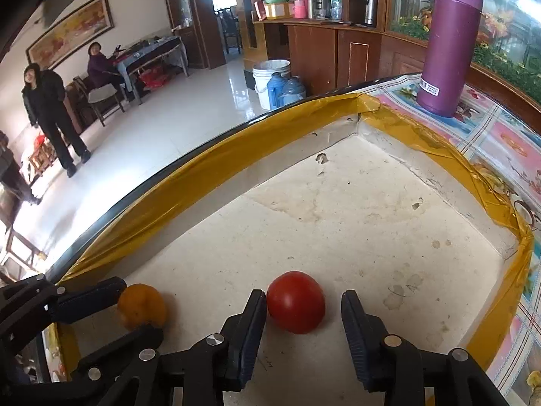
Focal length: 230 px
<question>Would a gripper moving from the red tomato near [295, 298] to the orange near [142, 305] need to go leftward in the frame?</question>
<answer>yes</answer>
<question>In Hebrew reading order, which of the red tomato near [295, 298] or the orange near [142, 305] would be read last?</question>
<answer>the orange</answer>
